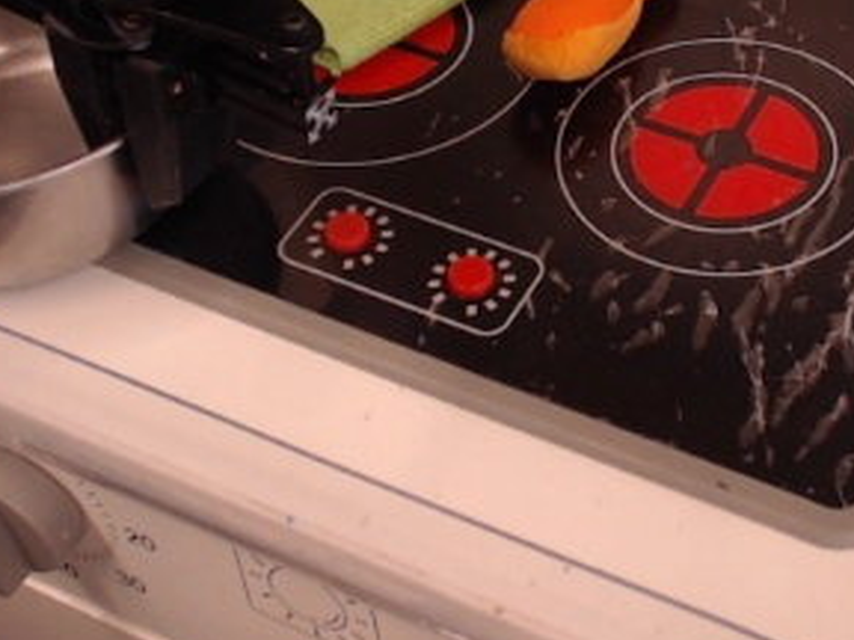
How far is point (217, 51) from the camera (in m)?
0.41
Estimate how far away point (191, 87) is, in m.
0.41
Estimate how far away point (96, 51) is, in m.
0.42
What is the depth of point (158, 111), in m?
0.41
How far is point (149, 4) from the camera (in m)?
0.40
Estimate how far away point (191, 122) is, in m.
0.41
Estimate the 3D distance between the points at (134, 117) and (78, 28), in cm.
3.1
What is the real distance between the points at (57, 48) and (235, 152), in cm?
5.1
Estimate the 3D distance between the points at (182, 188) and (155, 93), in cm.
3.0
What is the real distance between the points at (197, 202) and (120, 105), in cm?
3.0
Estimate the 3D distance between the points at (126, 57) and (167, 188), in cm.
3.3
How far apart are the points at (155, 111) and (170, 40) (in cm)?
1.7
